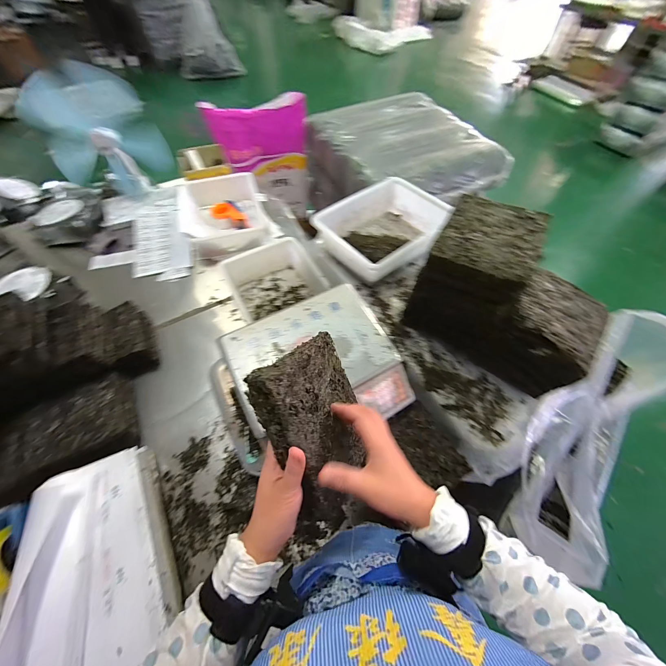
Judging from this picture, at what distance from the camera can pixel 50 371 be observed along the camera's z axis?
65.2 cm

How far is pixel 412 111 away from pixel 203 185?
3.670ft

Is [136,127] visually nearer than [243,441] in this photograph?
No

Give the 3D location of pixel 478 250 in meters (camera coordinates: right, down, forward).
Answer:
(0.270, -0.153, 0.524)

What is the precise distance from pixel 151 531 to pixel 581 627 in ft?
2.358

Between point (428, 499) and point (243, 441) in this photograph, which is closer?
point (428, 499)

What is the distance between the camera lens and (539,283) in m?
0.607

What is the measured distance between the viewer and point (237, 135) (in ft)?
4.397

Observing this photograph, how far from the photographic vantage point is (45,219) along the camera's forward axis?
42.29 inches

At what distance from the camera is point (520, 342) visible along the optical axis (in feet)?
1.879

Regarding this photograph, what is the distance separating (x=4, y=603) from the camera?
1.532 ft

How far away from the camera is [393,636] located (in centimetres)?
21.9

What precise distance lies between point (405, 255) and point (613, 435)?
781 millimetres

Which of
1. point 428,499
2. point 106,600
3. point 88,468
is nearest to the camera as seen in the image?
point 428,499

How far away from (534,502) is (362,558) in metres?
0.415

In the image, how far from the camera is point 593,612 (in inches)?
11.19

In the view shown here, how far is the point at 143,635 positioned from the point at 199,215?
112.4 centimetres

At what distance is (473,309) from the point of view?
606mm

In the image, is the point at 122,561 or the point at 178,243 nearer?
the point at 122,561

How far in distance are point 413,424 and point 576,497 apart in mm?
390

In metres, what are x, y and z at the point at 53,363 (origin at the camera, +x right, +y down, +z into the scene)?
(-0.642, 0.070, 0.647)

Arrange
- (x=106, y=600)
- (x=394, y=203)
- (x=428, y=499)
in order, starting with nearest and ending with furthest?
1. (x=428, y=499)
2. (x=106, y=600)
3. (x=394, y=203)

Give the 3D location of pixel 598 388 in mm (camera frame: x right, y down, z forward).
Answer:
(712, 148, 756)
